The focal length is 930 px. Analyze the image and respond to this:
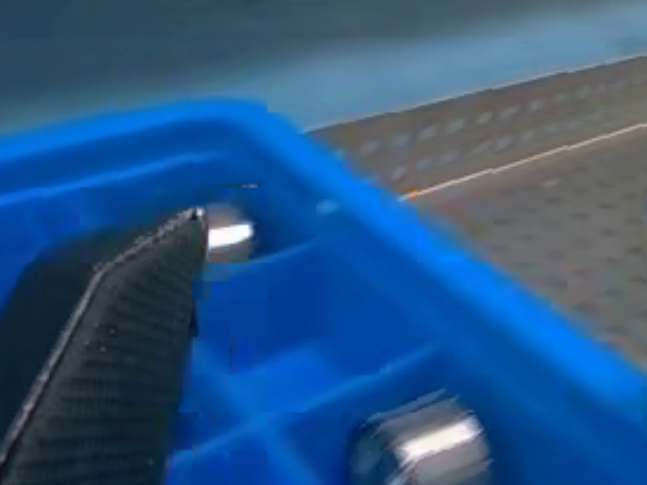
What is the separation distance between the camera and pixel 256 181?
0.292 m

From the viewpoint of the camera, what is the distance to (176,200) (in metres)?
0.299

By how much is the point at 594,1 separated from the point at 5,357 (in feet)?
2.004

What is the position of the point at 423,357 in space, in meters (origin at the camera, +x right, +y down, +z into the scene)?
(0.025, 0.028, 0.228)

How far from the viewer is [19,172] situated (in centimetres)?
27.7

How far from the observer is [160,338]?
92 millimetres

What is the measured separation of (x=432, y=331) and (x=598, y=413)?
51mm

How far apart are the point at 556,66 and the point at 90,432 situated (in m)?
0.474

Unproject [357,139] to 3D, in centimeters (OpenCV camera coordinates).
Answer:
(1.4, -4.0, 35.4)

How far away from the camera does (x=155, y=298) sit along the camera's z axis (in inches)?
3.59

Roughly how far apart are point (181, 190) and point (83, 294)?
22.3cm

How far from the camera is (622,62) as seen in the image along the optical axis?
0.421 m

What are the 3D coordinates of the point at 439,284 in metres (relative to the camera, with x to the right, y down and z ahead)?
(0.029, 0.010, 0.232)

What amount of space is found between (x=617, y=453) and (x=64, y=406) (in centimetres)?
15.0

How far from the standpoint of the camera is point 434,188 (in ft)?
1.253

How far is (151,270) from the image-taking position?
0.090 m

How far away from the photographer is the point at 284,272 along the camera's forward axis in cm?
26.8
